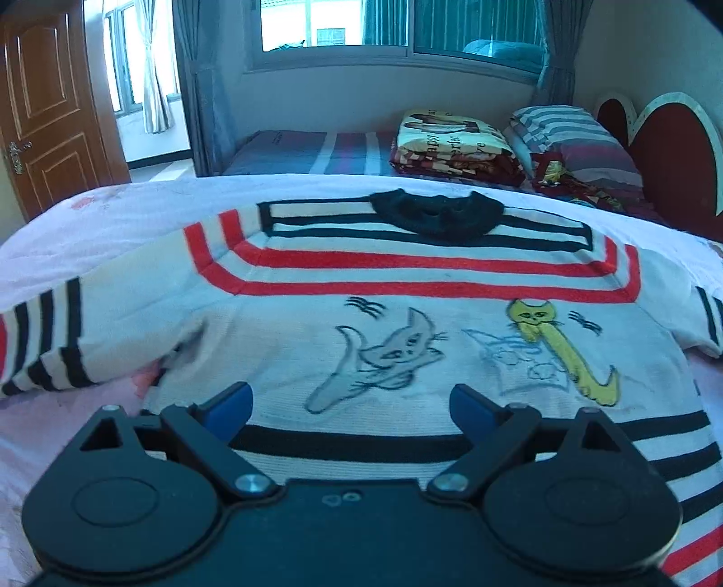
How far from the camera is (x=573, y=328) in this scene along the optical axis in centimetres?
22.5

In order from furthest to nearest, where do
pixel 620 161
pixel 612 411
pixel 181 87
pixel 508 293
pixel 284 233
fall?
1. pixel 181 87
2. pixel 620 161
3. pixel 284 233
4. pixel 508 293
5. pixel 612 411

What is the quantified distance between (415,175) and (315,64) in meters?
0.91

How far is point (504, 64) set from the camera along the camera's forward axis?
130.7 centimetres

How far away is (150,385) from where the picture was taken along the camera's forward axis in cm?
19.1

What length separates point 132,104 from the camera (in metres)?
2.48

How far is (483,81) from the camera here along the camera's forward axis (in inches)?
52.87

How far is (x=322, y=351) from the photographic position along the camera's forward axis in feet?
0.70

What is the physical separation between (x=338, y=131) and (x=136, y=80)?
9.028 ft

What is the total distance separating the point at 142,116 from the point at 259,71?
215.1cm

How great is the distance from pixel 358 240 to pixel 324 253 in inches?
1.39

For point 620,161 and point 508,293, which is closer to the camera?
point 508,293

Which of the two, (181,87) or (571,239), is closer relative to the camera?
(571,239)

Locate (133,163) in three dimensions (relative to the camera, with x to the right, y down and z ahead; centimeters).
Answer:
(-226.9, -147.8, 265.2)

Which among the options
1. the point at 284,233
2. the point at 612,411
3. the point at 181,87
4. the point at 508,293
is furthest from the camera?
the point at 181,87

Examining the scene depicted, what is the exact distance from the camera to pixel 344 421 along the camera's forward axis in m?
0.18

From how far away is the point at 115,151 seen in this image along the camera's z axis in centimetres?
162.9

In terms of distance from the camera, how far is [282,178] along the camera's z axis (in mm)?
426

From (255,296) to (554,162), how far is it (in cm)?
129.3

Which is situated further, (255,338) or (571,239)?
(571,239)

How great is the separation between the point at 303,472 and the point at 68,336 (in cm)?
24.1

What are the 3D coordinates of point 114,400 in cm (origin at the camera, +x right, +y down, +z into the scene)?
(-16.6, 6.5, 18.1)

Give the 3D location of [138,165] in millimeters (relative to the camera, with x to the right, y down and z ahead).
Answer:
(-2211, -1447, 2670)
